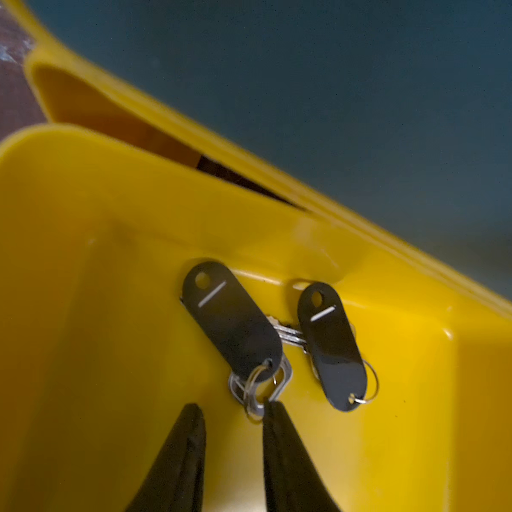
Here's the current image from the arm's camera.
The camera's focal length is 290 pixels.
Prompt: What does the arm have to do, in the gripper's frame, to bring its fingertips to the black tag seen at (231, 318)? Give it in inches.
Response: 0.0 inches left, 0.7 inches up and 1.0 inches forward

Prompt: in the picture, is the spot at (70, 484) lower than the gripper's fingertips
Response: yes

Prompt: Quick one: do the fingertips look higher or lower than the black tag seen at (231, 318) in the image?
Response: lower

